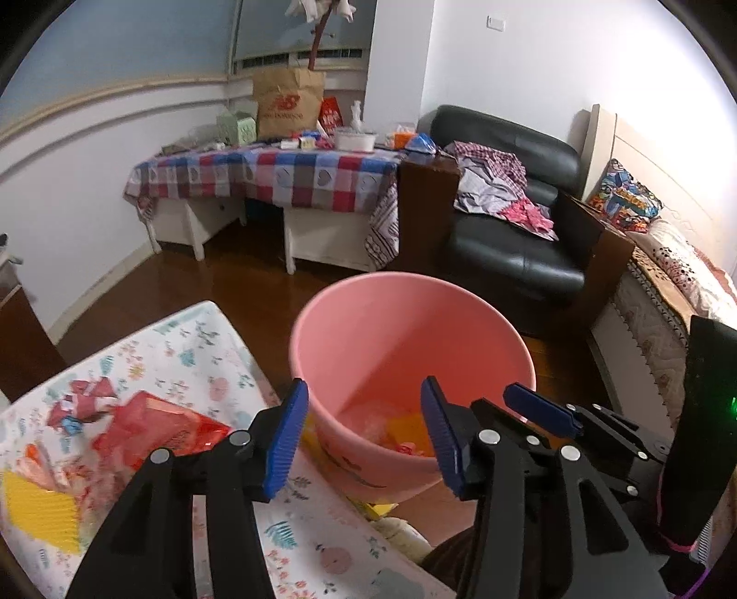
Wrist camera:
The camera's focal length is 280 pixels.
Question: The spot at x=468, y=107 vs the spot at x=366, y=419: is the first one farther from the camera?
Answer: Yes.

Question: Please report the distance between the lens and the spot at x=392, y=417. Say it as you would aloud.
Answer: Forty-one centimetres.

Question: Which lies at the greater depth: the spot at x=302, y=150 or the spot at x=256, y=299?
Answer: The spot at x=256, y=299.

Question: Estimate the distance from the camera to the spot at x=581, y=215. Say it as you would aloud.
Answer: Eighty-two centimetres.

